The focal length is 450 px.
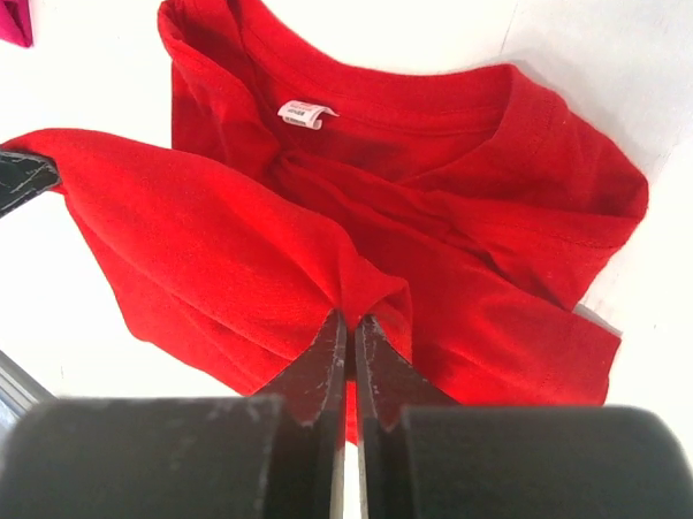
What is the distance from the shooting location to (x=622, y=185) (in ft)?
0.63

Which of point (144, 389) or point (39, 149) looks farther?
point (144, 389)

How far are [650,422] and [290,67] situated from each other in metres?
0.26

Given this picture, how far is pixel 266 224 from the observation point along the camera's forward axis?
0.16 meters

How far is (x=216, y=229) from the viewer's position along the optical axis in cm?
16.8

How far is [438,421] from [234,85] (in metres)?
0.27

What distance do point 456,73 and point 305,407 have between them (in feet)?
0.63

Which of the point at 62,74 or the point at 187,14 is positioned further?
the point at 62,74

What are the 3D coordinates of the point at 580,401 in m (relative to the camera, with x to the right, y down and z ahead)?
(0.117, 0.071, 0.223)

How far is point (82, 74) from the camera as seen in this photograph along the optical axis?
336mm

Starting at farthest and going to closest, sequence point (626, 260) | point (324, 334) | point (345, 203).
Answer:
point (345, 203) → point (626, 260) → point (324, 334)

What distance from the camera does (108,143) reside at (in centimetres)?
19.1

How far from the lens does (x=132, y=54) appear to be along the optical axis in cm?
30.6

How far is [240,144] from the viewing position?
0.27m

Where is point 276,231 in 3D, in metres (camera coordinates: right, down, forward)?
(-0.025, -0.010, 0.161)

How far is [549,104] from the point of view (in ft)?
0.63

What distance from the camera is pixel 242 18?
261 millimetres

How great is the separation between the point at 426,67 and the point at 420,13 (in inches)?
0.95

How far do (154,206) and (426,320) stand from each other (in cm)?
14.7

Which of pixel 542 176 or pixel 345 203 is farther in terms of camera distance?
pixel 345 203

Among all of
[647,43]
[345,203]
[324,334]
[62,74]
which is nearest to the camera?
[324,334]

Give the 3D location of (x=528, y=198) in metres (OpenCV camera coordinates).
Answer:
(0.086, -0.029, 0.212)

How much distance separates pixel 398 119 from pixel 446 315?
107mm
